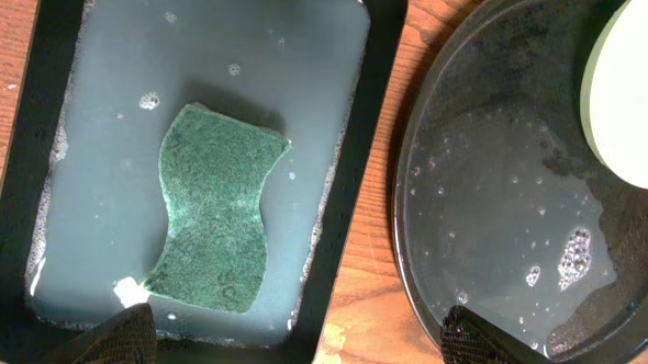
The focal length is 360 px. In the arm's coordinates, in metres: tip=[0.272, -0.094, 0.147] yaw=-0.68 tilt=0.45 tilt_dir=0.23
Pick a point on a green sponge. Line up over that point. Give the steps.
Green sponge: pixel (214, 208)
Going straight down, the gripper lands at: (238, 232)
Gap right in the picture ≈ -0.014 m
Gap up in the picture ≈ 0.016 m
Picture right, in the arm's axes = (cos(yaw), sin(yaw)) = (cos(-0.68), sin(-0.68)) = (0.778, -0.629)
Picture up, in the arm's axes = (-sin(yaw), cos(yaw)) = (0.629, 0.778)
Move = gap right * picture right + gap up * picture up = -0.014 * (0.778, -0.629) + 0.016 * (0.629, 0.778) = (-0.001, 0.021) m
Goal = tip + move = (0.272, -0.094) + (-0.001, 0.021) = (0.271, -0.073) m
Distance to move = sqrt((-0.001)^2 + 0.021^2) = 0.021 m
Lined up before moving (within 0.02 m)? 0.021 >= 0.02, so no
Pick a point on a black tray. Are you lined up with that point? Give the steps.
Black tray: pixel (495, 219)
Going straight down, the gripper lands at: (238, 232)
Gap right in the picture ≈ 0.212 m
Gap up in the picture ≈ -0.002 m
Picture right, in the arm's axes = (cos(yaw), sin(yaw)) = (cos(-0.68), sin(-0.68)) = (0.778, -0.629)
Picture up, in the arm's axes = (-sin(yaw), cos(yaw)) = (0.629, 0.778)
Move = gap right * picture right + gap up * picture up = 0.212 * (0.778, -0.629) + (-0.002) * (0.629, 0.778) = (0.164, -0.135) m
Goal = tip + move = (0.272, -0.094) + (0.164, -0.135) = (0.436, -0.229) m
Distance to move = sqrt(0.164^2 + (-0.135)^2) = 0.212 m
Lined up (within 0.02 m)? 0.212 >= 0.02, so no
